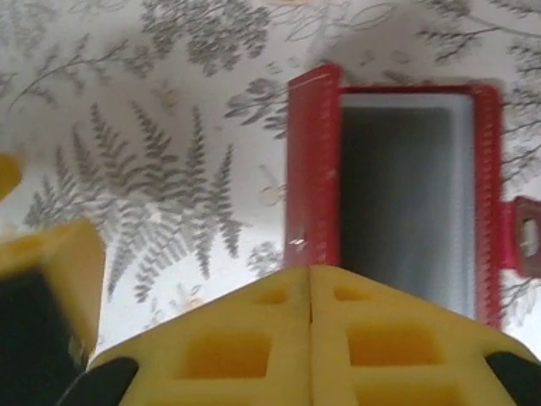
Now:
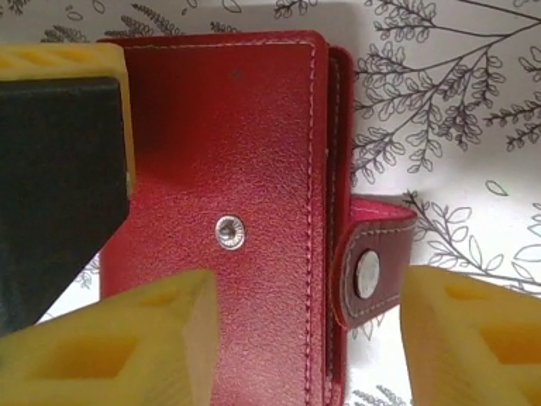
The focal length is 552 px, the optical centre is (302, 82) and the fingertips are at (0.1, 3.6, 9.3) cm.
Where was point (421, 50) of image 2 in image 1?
out of view
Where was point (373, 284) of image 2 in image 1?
[535, 247]
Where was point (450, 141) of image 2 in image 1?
out of view
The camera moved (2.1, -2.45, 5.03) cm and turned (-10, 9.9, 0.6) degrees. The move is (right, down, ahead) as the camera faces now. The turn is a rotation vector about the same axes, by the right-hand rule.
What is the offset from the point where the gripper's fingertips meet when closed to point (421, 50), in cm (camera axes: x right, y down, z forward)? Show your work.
In image 1: out of view, so can't triangulate
Depth by eye ≈ 14.0 cm
Right of the camera = (x - centre x) * depth / focal length = (421 - 302) * 14.0 / 552 = 3.0 cm
Down from the camera = (y - centre y) * depth / focal length = (50 - 82) * 14.0 / 552 = -0.8 cm
From the fingertips = (right, down, depth) - fingertips = (3.0, -0.8, 14.0) - (0.1, 3.6, 9.3) = (2.9, -4.4, 4.7) cm
Between the fingers? no
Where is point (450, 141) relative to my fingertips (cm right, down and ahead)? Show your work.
In image 1: out of view, so can't triangulate
Depth by eye ≈ 13.9 cm
Right of the camera = (x - centre x) * depth / focal length = (450 - 302) * 13.9 / 552 = 3.7 cm
Down from the camera = (y - centre y) * depth / focal length = (141 - 82) * 13.9 / 552 = 1.5 cm
From the fingertips = (right, down, depth) - fingertips = (3.7, 1.5, 13.9) - (0.1, 3.6, 9.3) = (3.6, -2.1, 4.6) cm
Between the fingers? no
